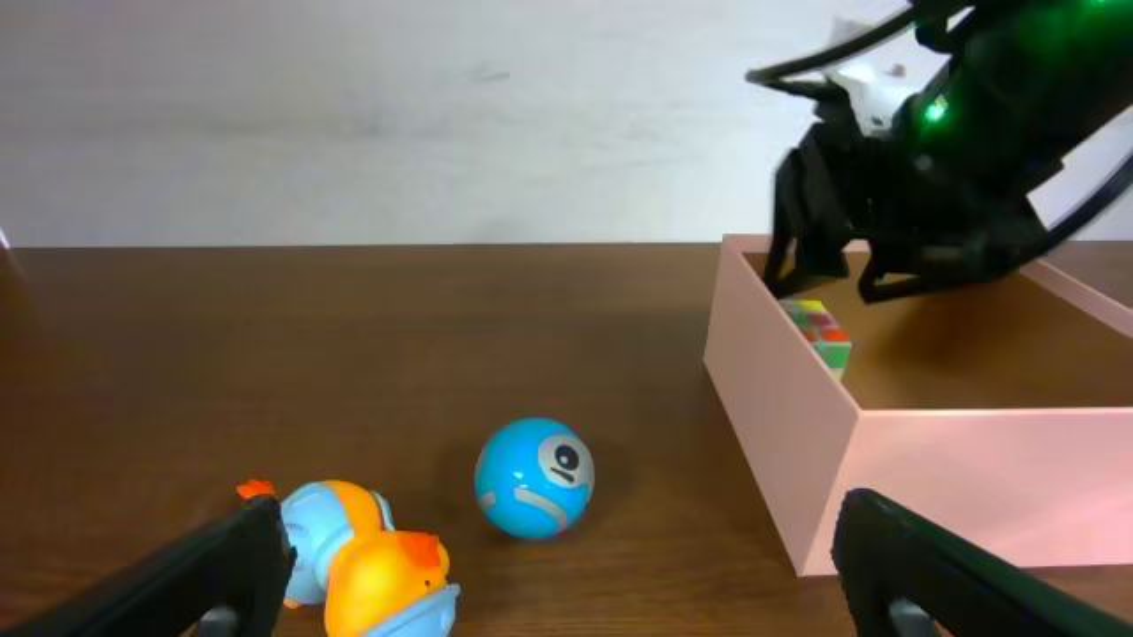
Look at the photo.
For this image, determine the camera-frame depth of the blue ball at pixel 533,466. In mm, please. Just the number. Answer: 261
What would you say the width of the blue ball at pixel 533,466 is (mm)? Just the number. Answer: 54
